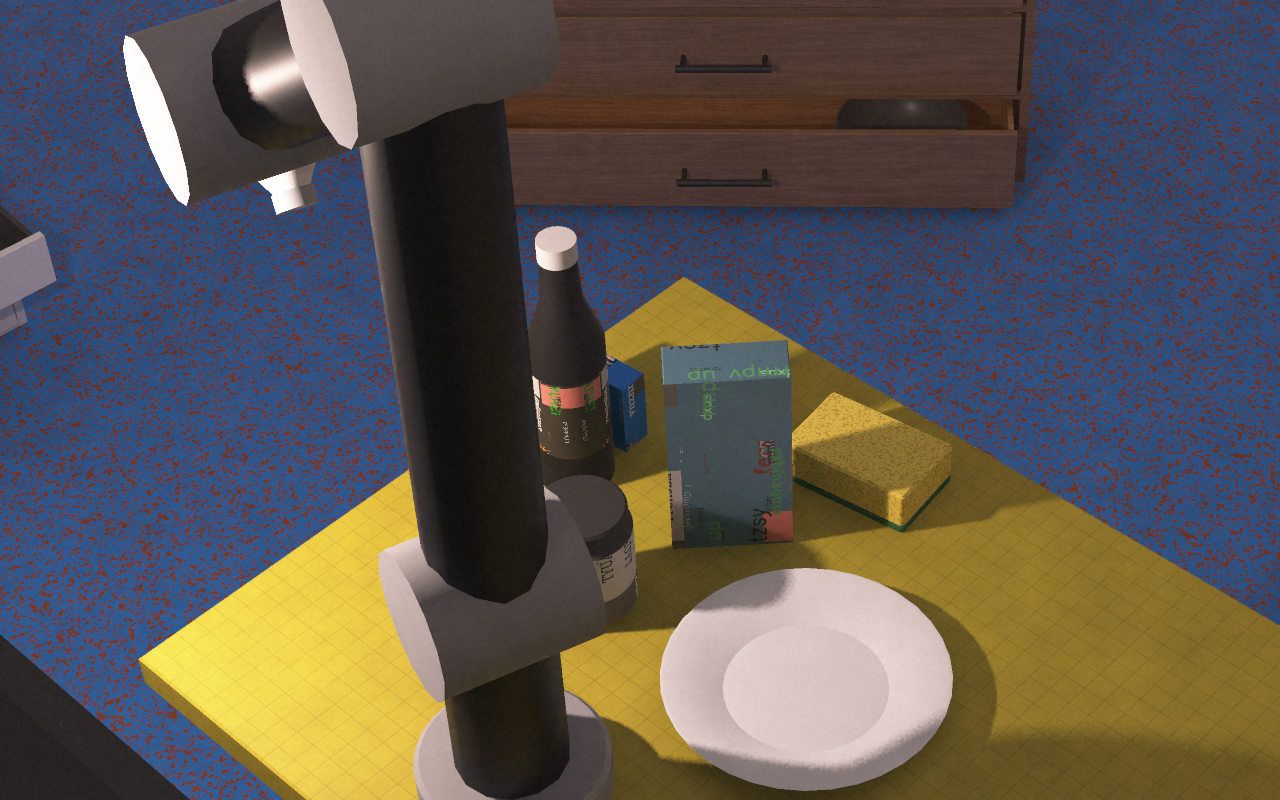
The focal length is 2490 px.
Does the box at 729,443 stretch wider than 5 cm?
Yes
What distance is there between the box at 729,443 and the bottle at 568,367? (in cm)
13 cm
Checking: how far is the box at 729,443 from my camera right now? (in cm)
180 cm
